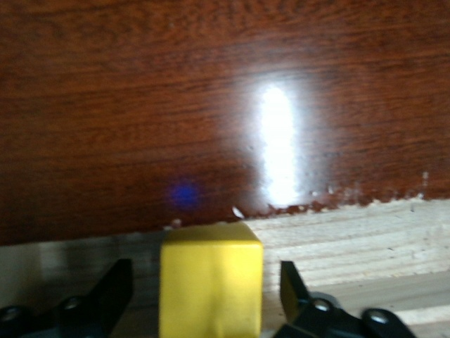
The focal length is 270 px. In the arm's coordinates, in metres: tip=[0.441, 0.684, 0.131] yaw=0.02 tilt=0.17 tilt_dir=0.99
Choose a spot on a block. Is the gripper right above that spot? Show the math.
Block: at (211, 282)
Going straight down, the gripper lands at: (208, 269)
Error right in the picture: about 0.000 m
Error up in the picture: about 0.004 m
Picture right, in the arm's axes = (cos(yaw), sin(yaw)) = (cos(0.02), sin(0.02)) = (1.000, 0.020)
Picture up, in the arm's axes = (-sin(yaw), cos(yaw)) = (-0.020, 1.000)
Move = error right * picture right + error up * picture up = 0.000 * (1.000, 0.020) + 0.004 * (-0.020, 1.000) = (0.000, 0.004) m
New position = tip + move = (0.441, 0.684) + (0.000, 0.004) = (0.441, 0.688) m
Distance to move = sqrt(0.000^2 + 0.004^2) = 0.004 m
Lined up (within 0.02 m)? 0.004 < 0.02, so yes
